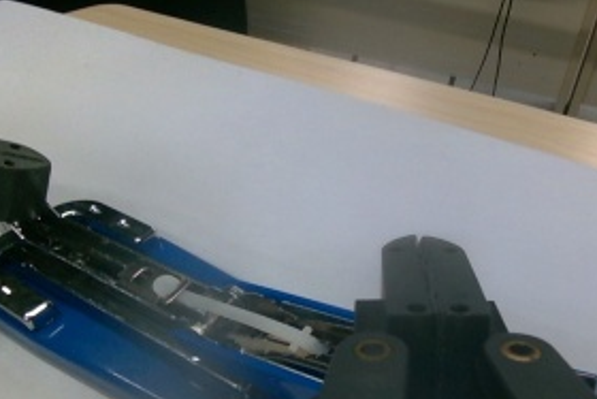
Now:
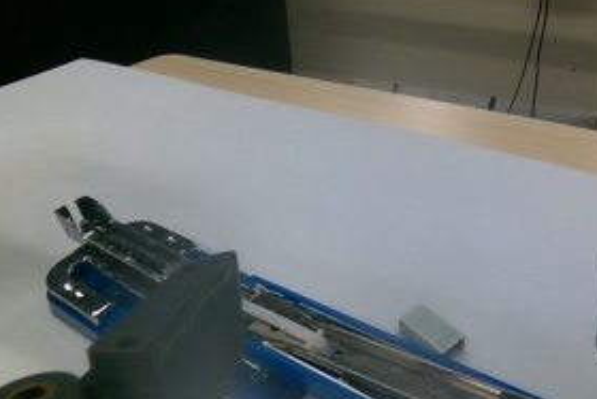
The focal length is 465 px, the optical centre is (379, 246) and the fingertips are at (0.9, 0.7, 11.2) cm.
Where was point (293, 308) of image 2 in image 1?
[275, 307]
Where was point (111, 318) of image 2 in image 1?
[50, 321]
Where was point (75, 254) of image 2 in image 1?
out of view
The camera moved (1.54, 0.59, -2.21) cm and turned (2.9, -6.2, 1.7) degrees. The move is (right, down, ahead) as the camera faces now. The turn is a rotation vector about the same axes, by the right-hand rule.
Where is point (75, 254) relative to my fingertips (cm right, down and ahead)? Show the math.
Same point in image 1: out of view, so can't triangulate
Depth by eye ≈ 20.5 cm
Right of the camera = (x - centre x) · depth / focal length = (75 - 379) · 20.5 / 465 = -13.4 cm
Down from the camera = (y - centre y) · depth / focal length = (254 - 246) · 20.5 / 465 = 0.4 cm
Offset = (right, down, depth) - fingertips = (-13.4, 0.4, 20.5) - (0.9, 0.7, 11.2) = (-14.3, -0.3, 9.3) cm
Between the fingers? no
